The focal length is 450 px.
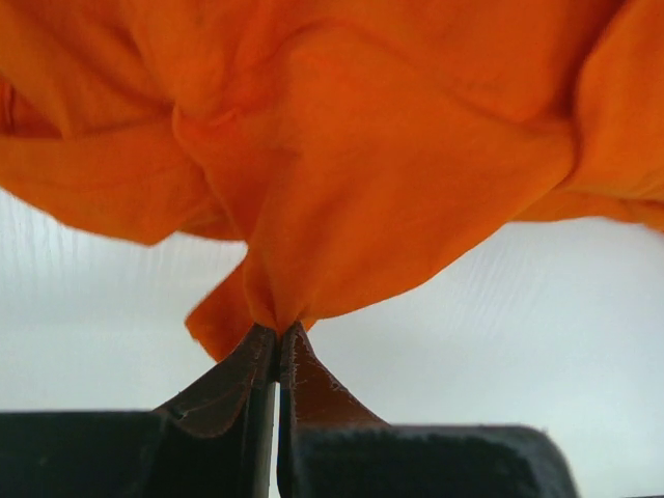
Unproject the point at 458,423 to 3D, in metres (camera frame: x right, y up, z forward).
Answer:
(0.085, -0.119, 0.306)

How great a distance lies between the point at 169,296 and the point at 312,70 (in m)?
0.120

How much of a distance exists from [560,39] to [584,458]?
334 millimetres

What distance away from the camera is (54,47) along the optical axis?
133 mm

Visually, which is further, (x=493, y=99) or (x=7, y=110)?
(x=493, y=99)

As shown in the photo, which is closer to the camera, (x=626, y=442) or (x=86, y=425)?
(x=86, y=425)

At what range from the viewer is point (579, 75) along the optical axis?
0.560 feet

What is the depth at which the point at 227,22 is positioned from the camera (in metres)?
0.141

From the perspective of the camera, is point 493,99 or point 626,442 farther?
point 626,442

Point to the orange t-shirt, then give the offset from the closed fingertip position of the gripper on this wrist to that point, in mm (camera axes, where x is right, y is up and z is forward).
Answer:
[378,156], offset (34, 59, 15)

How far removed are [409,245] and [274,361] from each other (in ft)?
0.282

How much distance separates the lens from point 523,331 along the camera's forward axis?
275 millimetres

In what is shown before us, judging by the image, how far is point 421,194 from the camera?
0.170 m

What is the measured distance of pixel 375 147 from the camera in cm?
16.2

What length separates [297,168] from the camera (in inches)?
6.17

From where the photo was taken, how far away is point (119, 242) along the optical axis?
0.607 feet

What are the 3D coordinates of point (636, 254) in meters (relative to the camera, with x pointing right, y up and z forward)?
(0.177, -0.003, 0.269)

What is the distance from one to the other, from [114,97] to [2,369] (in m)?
0.147
